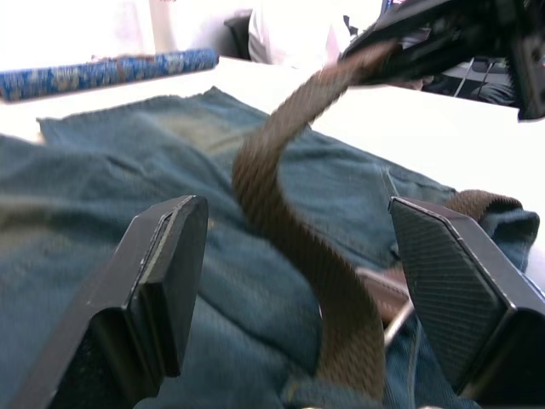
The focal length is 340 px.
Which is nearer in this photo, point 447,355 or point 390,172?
point 447,355

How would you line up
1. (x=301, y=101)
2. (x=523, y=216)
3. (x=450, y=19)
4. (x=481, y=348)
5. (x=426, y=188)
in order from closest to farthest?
(x=481, y=348), (x=301, y=101), (x=450, y=19), (x=523, y=216), (x=426, y=188)

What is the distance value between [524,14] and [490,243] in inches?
4.98

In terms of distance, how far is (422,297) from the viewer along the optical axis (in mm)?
82

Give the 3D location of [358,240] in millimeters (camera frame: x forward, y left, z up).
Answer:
(245, -60, -29)

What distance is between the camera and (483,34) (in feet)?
0.479

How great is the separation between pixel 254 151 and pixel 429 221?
0.050m

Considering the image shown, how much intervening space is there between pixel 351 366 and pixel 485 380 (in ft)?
0.232

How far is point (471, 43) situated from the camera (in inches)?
5.87

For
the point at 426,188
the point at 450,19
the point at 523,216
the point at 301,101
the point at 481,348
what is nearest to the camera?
the point at 481,348

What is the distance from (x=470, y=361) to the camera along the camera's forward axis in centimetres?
6.4

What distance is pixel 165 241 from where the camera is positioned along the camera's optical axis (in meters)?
0.067

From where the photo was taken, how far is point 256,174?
10.0 cm

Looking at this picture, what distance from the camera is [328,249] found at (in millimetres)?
114

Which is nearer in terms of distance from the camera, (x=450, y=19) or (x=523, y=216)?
(x=450, y=19)

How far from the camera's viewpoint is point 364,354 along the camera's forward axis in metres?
0.126

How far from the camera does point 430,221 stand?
79 mm

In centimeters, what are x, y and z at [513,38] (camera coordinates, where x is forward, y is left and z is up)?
(14.0, -10.0, 6.9)

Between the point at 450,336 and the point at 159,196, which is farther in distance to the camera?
the point at 159,196

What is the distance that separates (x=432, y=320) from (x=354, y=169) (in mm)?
286

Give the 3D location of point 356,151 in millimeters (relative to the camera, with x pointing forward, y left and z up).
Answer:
(384, -91, 58)

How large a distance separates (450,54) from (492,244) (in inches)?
4.82

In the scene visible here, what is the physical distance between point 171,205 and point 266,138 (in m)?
0.033
